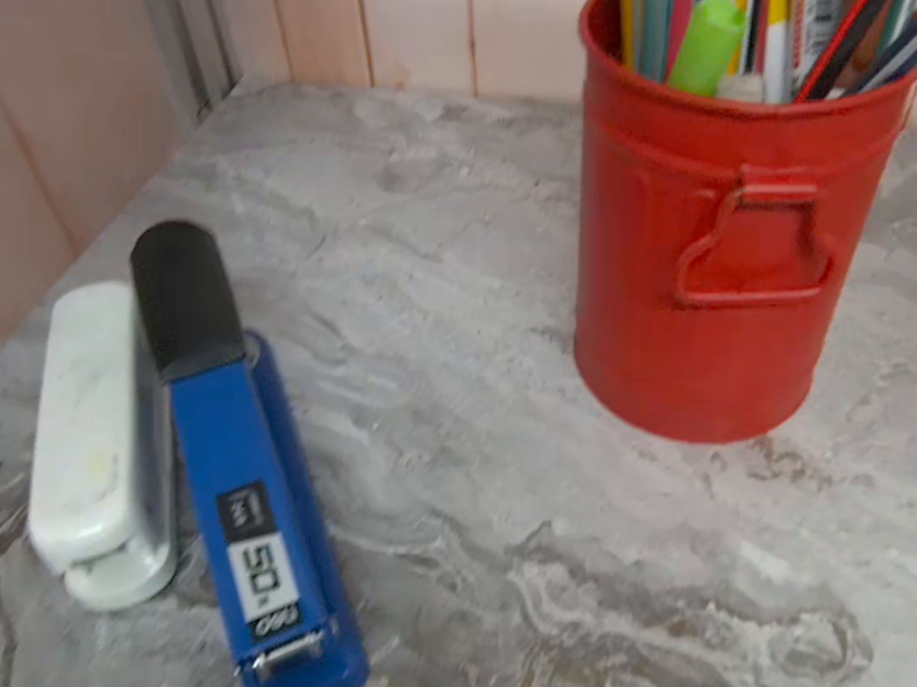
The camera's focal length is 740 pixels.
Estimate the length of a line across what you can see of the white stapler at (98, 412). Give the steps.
Actual size ≈ 10.4 cm
Edges: (94, 283), (106, 611)
Size in the image = √((106 − 94)² + (611 − 283)²) = 328 px
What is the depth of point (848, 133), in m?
0.180
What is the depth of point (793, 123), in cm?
17.4
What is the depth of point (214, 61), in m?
0.437
